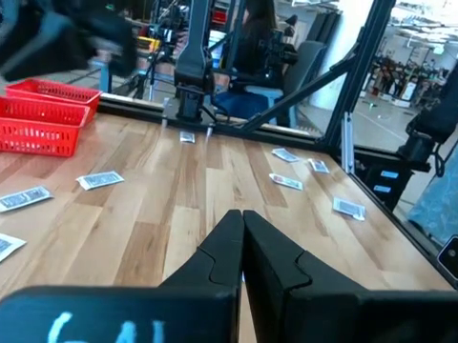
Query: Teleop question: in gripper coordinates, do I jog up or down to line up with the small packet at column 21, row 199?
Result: down
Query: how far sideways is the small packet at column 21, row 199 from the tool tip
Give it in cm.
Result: 25.2 left
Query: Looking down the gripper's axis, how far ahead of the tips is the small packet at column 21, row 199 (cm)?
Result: 24.5
